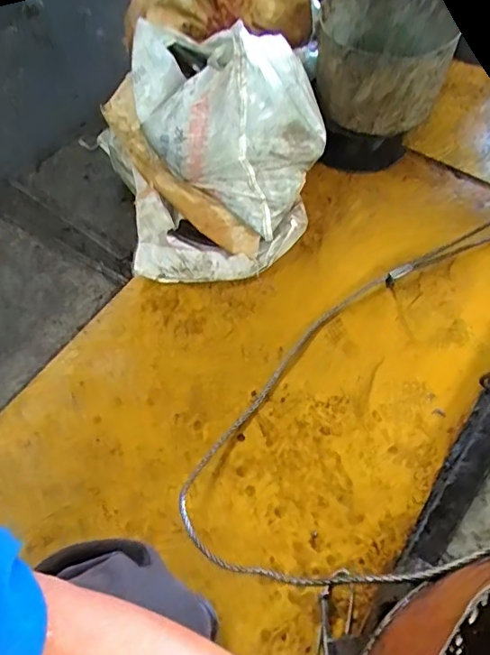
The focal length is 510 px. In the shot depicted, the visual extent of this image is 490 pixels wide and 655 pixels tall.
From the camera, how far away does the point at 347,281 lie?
3.362 feet

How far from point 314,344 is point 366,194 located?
0.381 metres

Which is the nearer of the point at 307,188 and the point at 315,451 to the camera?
the point at 315,451

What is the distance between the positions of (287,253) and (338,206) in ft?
0.552

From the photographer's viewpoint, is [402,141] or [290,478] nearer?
[290,478]

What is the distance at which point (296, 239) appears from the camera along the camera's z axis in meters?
1.061

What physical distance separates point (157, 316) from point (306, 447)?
0.382 m

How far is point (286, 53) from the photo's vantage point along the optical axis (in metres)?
0.941

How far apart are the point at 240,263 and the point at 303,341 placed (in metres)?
0.212

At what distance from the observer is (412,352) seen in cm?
95.7

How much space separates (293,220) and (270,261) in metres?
0.095

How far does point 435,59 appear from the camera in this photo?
0.929 m

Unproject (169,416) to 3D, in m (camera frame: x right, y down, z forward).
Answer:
(-0.134, 0.158, 0.901)

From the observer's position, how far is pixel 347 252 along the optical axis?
1064 mm

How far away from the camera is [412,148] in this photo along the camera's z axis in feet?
3.843

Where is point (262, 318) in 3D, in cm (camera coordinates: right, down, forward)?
(3.5, -1.7, 99.6)

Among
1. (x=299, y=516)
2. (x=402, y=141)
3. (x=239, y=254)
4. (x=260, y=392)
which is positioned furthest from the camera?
(x=402, y=141)

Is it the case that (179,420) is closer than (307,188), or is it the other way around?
(179,420)

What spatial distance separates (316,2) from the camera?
40.73 inches

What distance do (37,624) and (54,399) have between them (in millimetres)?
734

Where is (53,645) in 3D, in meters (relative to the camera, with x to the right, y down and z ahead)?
(-0.081, 0.134, 0.214)

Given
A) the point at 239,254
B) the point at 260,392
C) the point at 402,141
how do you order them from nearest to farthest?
the point at 260,392
the point at 239,254
the point at 402,141

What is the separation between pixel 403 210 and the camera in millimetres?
1090
